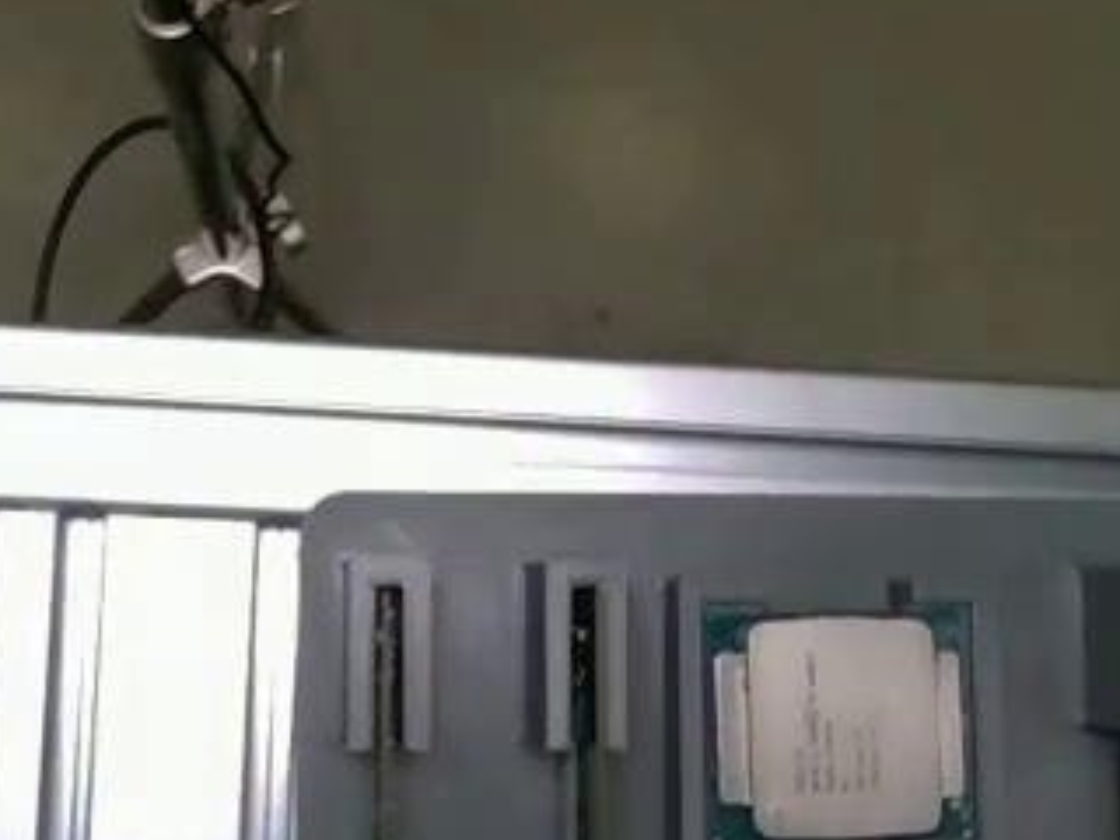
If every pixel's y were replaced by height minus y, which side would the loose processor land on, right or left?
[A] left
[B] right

[B]

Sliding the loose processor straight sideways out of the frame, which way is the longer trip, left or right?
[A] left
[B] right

[A]

